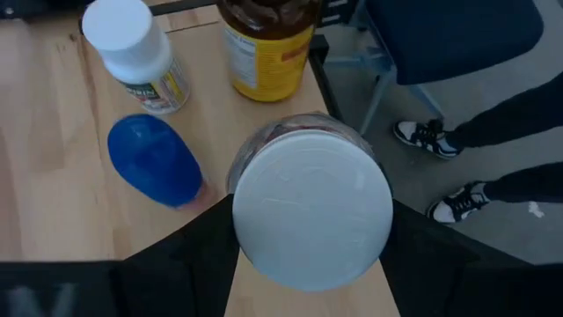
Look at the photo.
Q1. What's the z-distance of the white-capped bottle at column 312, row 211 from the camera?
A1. About 3.3 in from the camera.

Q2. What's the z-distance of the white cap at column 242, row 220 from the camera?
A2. About 3.4 in from the camera.

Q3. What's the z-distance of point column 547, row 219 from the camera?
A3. About 47.9 in from the camera.

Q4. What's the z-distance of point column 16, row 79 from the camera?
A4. About 16.7 in from the camera.

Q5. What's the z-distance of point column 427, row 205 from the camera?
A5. About 47.6 in from the camera.

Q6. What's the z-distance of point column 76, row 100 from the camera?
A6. About 16.6 in from the camera.

